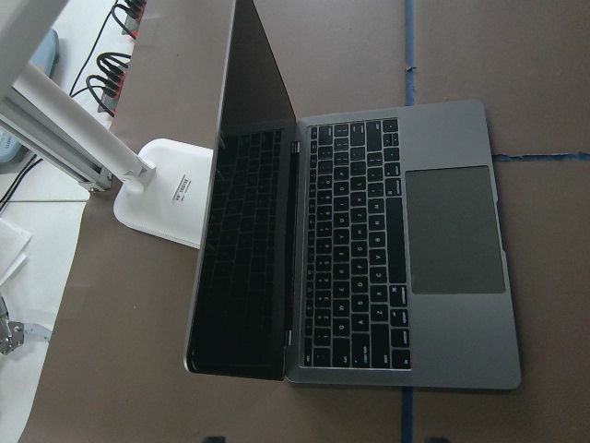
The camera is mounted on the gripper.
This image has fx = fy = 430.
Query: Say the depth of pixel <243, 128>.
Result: Approximately 33.5 centimetres.
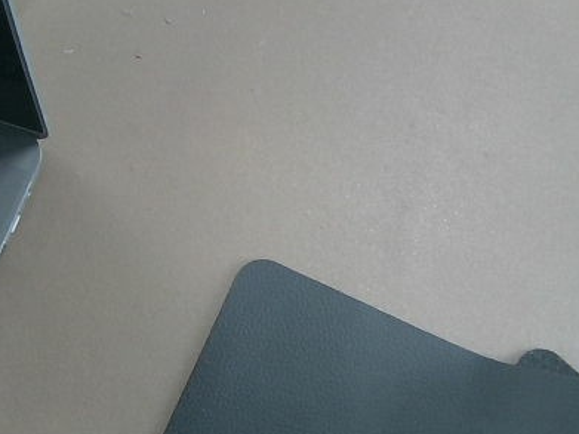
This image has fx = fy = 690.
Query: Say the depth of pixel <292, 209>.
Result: Approximately 27.4 centimetres.
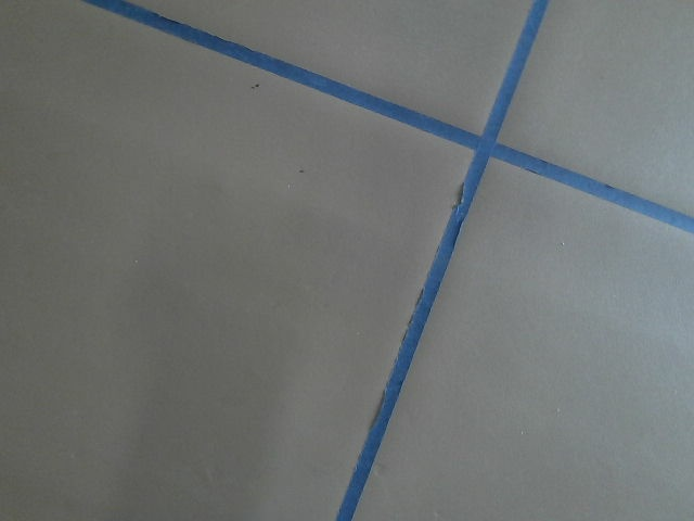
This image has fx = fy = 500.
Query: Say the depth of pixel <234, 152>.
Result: Approximately 33.6 centimetres.
